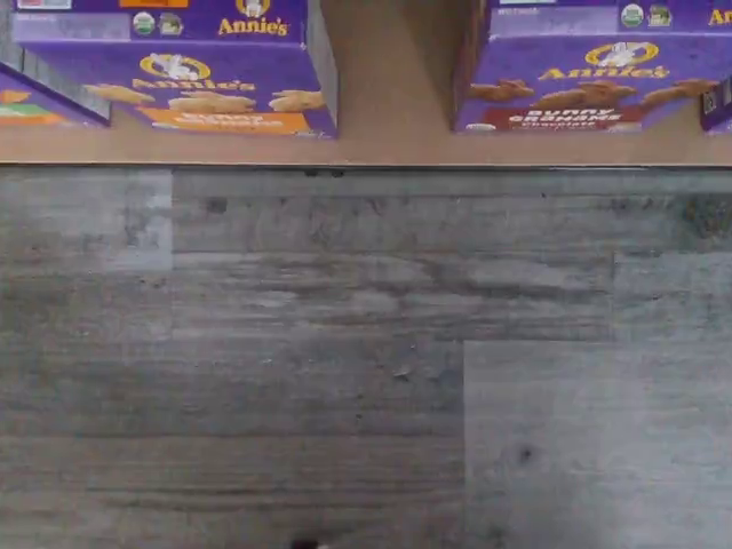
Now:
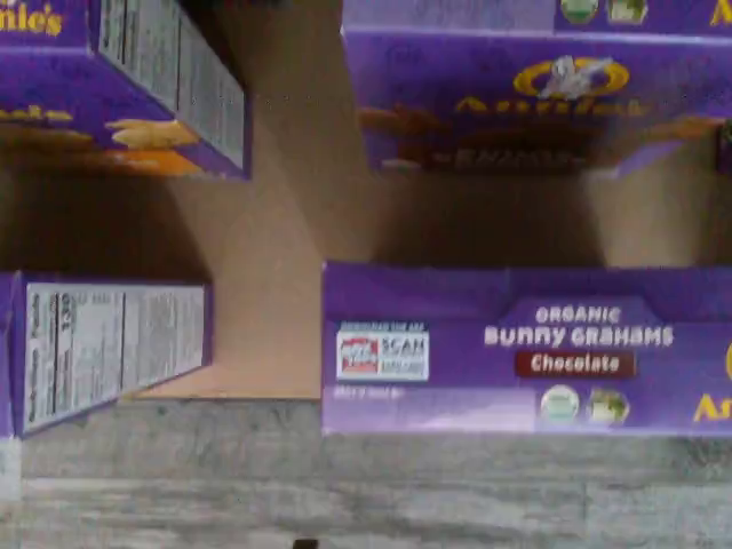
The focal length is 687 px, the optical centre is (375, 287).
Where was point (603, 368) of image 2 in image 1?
out of view
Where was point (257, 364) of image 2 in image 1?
[372, 137]
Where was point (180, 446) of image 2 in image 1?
[297, 227]
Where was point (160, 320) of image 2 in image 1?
[329, 62]
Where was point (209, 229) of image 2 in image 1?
[336, 33]
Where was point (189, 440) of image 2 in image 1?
[304, 224]
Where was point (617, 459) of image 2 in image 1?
[638, 233]
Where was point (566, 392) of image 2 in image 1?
[638, 6]
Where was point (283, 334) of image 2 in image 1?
[391, 114]
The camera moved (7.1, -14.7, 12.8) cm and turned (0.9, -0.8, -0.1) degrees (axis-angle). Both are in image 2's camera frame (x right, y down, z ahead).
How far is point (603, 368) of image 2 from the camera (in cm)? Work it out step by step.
Same point in image 1: out of view, so can't triangulate
Estimated depth ≈ 17.9 cm
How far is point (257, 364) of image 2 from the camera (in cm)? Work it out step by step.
Same point in image 1: (372, 137)
Lens distortion: small
With the camera's turn undone = (372, 137) rotated by (-0.9, 0.8, 0.1) degrees = (382, 148)
Shift in y = 148 − 364 = -216 px
Pixels from centre = 148 − 287 = -139 px
Depth = (focal length × move down − pixels from centre × move ahead) / shift = (687 × (-14.7) − (-139) × 12.8) / (-216) = (-10098.9 − (-1779.2)) / (-216) = -8319.7 / (-216) = 38.5 cm
